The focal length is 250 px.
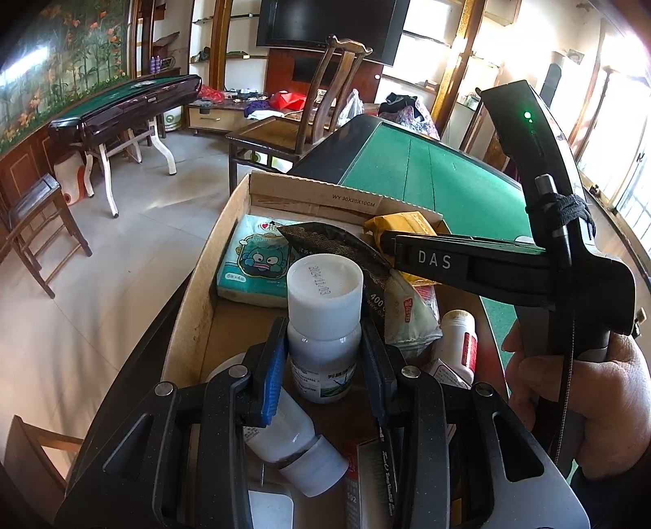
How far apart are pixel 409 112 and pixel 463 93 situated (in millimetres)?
620

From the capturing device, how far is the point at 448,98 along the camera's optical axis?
5.026 ft

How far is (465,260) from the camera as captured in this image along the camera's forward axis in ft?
0.30

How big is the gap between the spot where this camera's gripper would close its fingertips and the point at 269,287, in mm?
50

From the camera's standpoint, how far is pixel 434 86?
154.3 cm

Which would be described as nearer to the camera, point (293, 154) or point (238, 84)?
point (293, 154)

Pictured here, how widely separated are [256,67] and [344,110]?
1155 millimetres

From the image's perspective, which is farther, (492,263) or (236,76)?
(236,76)

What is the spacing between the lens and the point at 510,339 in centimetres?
10.6

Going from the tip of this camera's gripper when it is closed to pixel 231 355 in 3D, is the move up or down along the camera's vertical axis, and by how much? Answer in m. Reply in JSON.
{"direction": "down", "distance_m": 0.021}

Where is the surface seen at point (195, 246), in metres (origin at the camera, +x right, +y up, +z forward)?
(-0.646, 0.102, 1.171)

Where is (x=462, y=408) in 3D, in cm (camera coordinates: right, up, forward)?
(4.4, -4.4, 6.0)

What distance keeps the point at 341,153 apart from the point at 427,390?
0.39 meters

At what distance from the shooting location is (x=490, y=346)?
5.96 inches

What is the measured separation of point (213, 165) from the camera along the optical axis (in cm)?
170.3

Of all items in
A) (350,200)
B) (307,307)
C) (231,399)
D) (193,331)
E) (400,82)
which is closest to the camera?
(231,399)

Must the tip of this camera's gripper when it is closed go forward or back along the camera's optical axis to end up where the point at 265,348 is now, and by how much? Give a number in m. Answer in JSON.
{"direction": "back", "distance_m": 0.039}

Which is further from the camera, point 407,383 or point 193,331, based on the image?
point 193,331

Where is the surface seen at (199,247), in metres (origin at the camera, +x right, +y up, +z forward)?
(-0.622, 0.097, 1.172)

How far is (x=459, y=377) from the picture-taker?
126 millimetres

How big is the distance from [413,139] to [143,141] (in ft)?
8.72

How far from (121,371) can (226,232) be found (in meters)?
0.14

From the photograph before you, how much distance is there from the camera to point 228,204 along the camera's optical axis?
17.7 cm

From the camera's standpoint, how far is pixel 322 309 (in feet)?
0.28

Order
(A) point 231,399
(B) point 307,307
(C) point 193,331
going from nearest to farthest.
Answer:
1. (A) point 231,399
2. (B) point 307,307
3. (C) point 193,331

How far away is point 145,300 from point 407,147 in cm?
114.2

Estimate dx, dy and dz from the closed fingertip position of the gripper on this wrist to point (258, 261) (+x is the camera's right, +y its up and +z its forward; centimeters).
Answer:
(-4.4, 3.8, 3.8)
